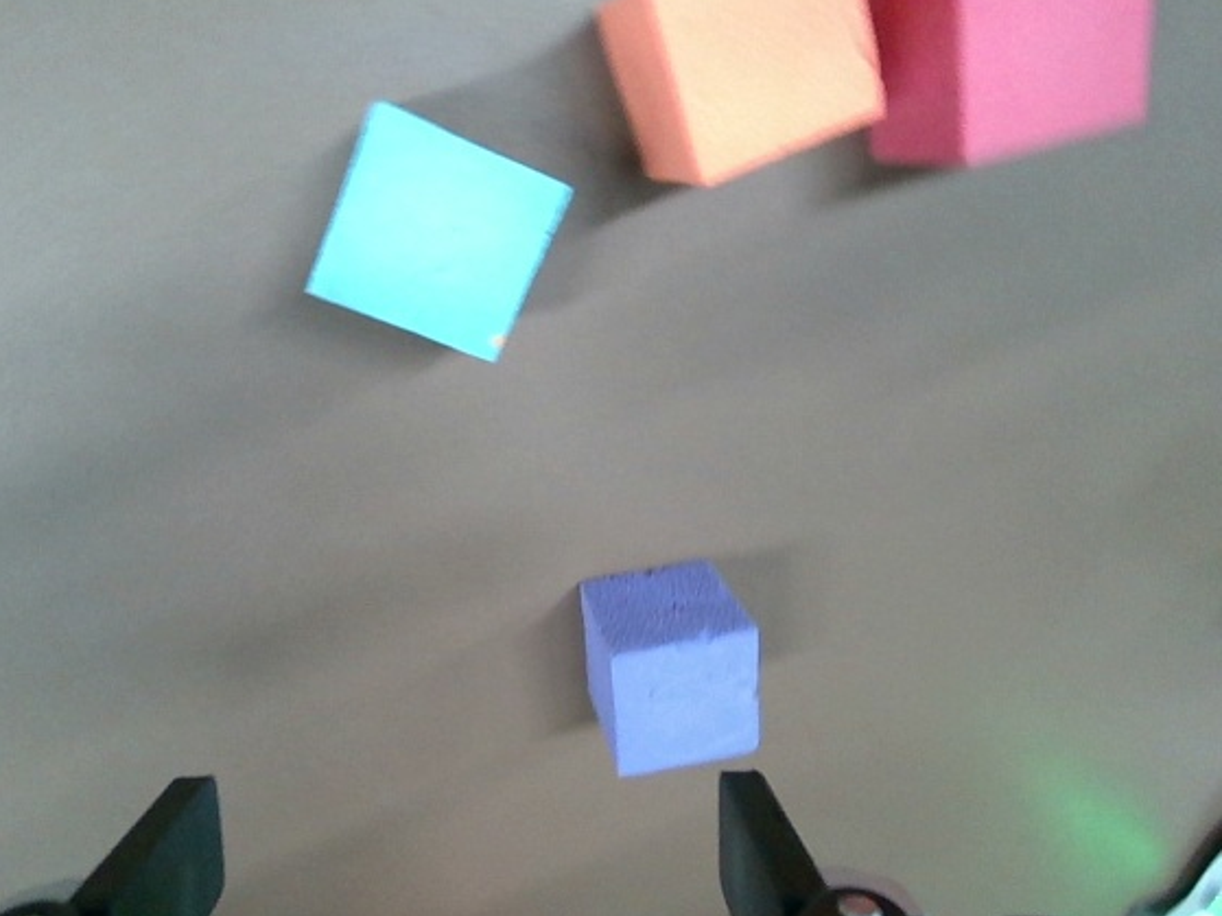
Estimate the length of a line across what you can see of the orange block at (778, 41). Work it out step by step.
Actual span ≈ 8.1 cm
Opposite edges: (620, 96), (868, 10)
Span in the image = sqrt((868 - 620)^2 + (96 - 10)^2) = 262 px
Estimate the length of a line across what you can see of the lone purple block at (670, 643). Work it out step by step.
Actual span ≈ 8.2 cm
Opposite edges: (657, 569), (692, 767)
Span in the image = sqrt((692 - 657)^2 + (767 - 569)^2) = 201 px
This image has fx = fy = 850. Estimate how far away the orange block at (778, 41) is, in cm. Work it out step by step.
Depth = focal length * actual span / span in the image = 850 * 8.1 / 262 = 26.3 cm
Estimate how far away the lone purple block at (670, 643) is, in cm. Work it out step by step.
Depth = focal length * actual span / span in the image = 850 * 8.2 / 201 = 34.7 cm
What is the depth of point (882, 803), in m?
0.45
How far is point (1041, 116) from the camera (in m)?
0.26
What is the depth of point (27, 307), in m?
0.30
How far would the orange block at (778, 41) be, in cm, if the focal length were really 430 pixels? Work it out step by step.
Depth = focal length * actual span / span in the image = 430 * 8.1 / 262 = 13.3 cm
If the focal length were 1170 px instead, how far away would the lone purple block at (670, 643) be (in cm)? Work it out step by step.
Depth = focal length * actual span / span in the image = 1170 * 8.2 / 201 = 47.7 cm
